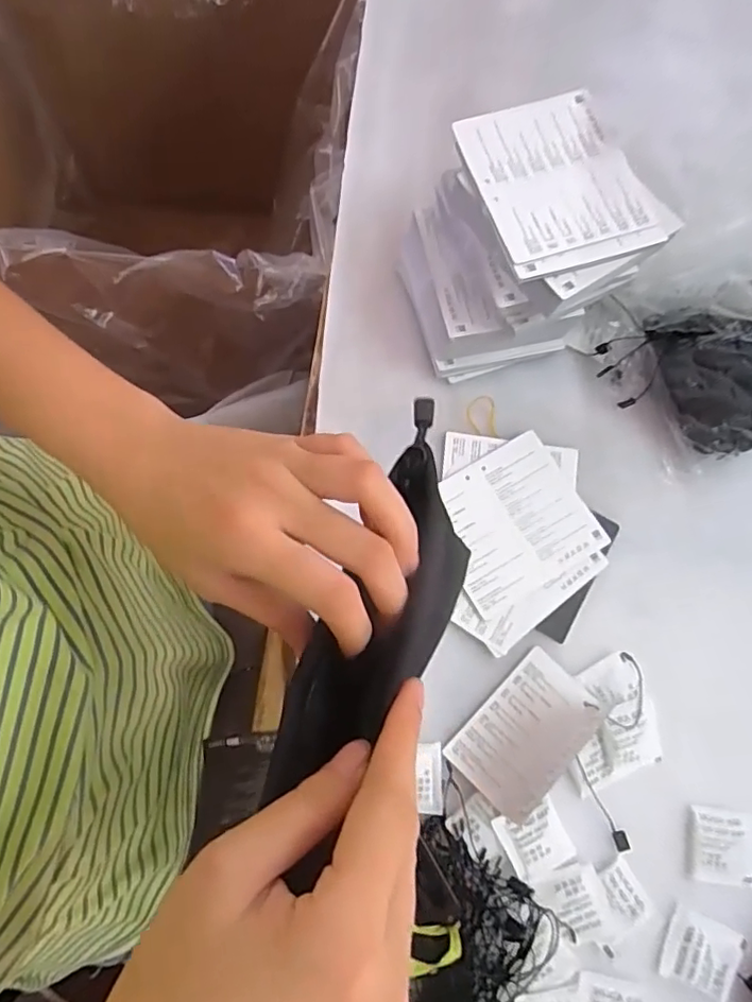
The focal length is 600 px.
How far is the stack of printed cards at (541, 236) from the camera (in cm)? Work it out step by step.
Endpoints: (413, 309), (678, 217)
Actual span ≈ 18.4 cm
Span in pixels = sqrt((678 - 413)^2 + (309 - 217)^2) = 281 px
Depth = focal length * actual span / span in pixels = 600 * 18.4 / 281 = 39.3 cm
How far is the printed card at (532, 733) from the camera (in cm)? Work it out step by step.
Endpoints: (577, 682), (479, 793)
Actual span ≈ 9.0 cm
Span in pixels = sqrt((577 - 479)^2 + (793 - 682)^2) = 148 px
Depth = focal length * actual span / span in pixels = 600 * 9.0 / 148 = 36.5 cm
